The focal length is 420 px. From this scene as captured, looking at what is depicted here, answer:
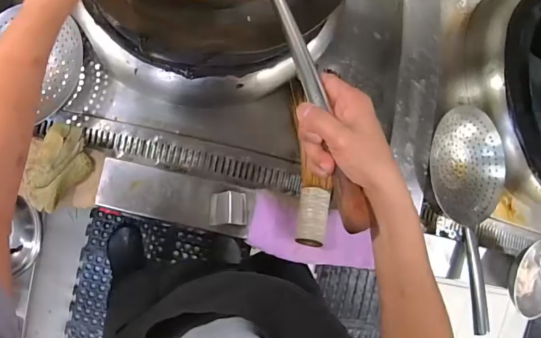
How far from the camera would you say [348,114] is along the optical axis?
1.348 feet

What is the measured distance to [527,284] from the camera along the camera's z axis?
2.470 feet

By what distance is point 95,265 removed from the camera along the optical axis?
126.3cm

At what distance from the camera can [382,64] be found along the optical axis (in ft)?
2.656

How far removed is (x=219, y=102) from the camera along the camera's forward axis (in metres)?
0.748

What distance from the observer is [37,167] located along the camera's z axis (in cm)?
57.6

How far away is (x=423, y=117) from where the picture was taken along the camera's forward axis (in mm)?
754

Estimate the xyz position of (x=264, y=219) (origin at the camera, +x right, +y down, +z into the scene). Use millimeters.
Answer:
(-9, 80, 668)

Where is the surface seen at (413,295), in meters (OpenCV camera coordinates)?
(0.154, 0.125, 0.404)

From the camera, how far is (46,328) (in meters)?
1.227

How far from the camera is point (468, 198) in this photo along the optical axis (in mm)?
820
